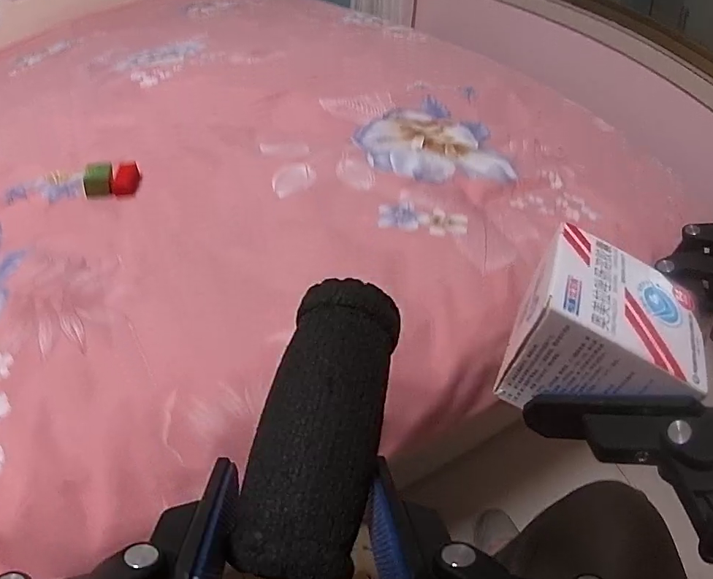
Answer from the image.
camera-to-point (60, 144) minus camera-to-point (286, 542)?
=> Roughly 45.6 centimeters farther from the camera.
Please determine how far apart point (595, 258) and point (286, 542) are.
=> About 11.3 centimeters.
Seen from the camera, which is farther off, point (125, 143) or point (369, 436)?
=> Point (125, 143) is farther.
Does point (4, 76) appear closer to the camera than point (595, 258) in this picture? Return a boolean.
=> false
